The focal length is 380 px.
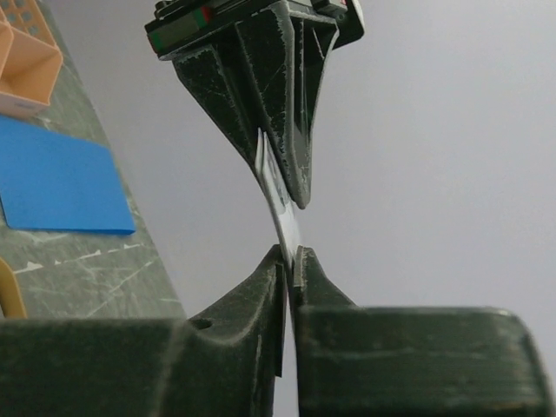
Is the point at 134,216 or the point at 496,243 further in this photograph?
the point at 134,216

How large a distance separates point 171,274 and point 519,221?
25.49 inches

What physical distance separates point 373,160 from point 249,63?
547 millimetres

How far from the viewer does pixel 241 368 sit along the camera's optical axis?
2.19 inches

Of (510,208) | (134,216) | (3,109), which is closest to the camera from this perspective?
(3,109)

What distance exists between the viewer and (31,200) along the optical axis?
495 mm

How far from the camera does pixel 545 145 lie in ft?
2.017

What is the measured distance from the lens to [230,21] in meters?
0.144

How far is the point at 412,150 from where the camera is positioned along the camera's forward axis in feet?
2.134

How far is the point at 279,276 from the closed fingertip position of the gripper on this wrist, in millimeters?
32

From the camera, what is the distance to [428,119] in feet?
2.112

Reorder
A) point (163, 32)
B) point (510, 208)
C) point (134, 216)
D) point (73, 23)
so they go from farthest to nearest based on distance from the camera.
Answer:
point (73, 23) > point (134, 216) > point (510, 208) > point (163, 32)

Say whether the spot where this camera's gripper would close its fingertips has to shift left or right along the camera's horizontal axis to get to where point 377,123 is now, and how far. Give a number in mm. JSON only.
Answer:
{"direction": "right", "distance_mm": 171}

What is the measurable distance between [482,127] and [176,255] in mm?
609

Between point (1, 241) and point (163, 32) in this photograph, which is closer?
point (163, 32)

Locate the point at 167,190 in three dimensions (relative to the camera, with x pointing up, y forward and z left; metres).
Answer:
(0.034, 0.744, 0.212)

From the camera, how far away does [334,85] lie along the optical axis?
66.7cm

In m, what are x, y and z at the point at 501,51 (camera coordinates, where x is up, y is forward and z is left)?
(0.272, 0.619, -0.388)

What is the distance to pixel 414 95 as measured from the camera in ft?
2.118

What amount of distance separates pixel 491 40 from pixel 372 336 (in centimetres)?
75.5

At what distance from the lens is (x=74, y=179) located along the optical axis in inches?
23.00

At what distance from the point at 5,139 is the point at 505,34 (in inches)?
30.54

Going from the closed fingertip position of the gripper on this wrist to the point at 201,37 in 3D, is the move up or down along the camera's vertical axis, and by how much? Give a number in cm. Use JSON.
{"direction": "up", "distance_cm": 8.6}

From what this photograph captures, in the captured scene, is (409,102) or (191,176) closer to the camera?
(409,102)

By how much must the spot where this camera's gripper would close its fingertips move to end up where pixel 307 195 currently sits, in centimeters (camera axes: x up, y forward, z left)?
(2.4, 2.2, -0.7)

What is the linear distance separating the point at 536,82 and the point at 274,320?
0.724m

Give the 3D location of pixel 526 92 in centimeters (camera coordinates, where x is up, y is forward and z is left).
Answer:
(20.1, 61.5, -43.0)
